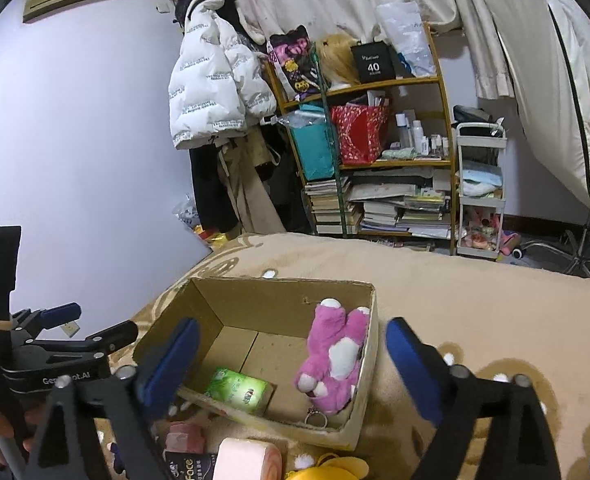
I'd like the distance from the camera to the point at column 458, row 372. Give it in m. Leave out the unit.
0.065
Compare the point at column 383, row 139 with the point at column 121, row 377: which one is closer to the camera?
point at column 121, row 377
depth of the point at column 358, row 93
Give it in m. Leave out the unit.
0.872
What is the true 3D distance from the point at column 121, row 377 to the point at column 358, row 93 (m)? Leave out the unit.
1.079
